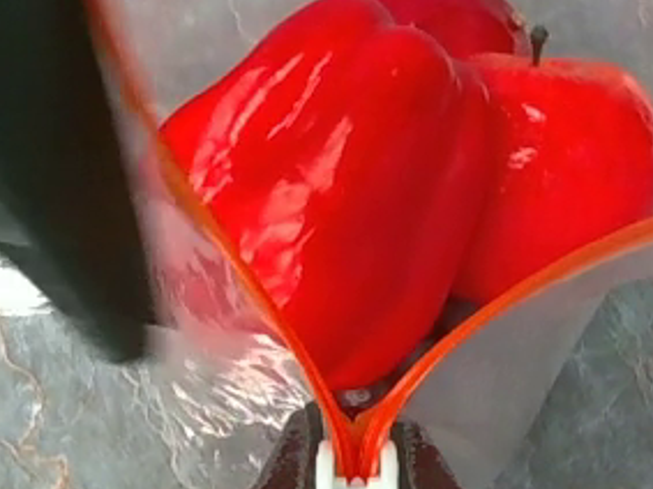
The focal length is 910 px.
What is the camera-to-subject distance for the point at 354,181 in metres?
0.190

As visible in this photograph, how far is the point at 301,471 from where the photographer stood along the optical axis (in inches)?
4.64

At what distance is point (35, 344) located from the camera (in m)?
0.356

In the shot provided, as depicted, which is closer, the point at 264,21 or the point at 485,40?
the point at 485,40

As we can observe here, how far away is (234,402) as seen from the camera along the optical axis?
0.347m

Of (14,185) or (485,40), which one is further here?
(485,40)

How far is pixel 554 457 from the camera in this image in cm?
34.2

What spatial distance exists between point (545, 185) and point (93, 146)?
0.423 ft

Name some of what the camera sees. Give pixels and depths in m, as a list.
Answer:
- pepper (333, 201): 0.191 m

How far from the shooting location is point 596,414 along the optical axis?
1.137 feet

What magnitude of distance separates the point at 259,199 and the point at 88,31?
0.079m

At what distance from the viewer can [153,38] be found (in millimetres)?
391

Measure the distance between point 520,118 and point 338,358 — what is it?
0.236ft

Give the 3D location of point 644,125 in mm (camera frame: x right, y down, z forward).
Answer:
(81, -30, 228)

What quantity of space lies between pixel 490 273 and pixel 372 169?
5.4 cm

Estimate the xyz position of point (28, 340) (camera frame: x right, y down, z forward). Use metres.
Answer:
(-0.116, 0.038, 0.357)

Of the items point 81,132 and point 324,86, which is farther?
point 324,86

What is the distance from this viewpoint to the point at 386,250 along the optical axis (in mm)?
198
